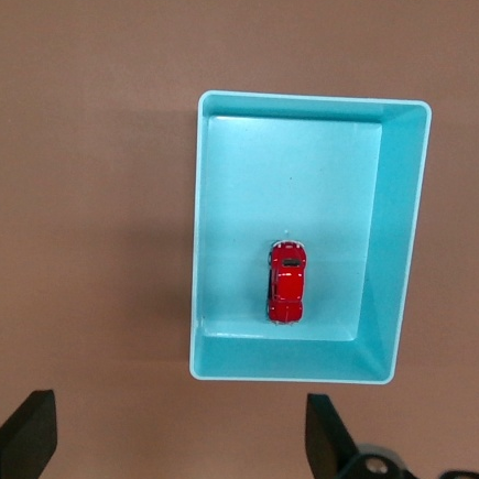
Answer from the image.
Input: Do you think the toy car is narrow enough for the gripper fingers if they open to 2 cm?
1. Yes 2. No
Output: 2
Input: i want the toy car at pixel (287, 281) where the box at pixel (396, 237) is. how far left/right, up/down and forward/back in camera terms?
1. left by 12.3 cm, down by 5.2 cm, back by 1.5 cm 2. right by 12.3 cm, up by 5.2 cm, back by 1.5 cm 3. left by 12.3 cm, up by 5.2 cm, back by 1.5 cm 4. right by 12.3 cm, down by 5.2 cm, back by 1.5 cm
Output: 2
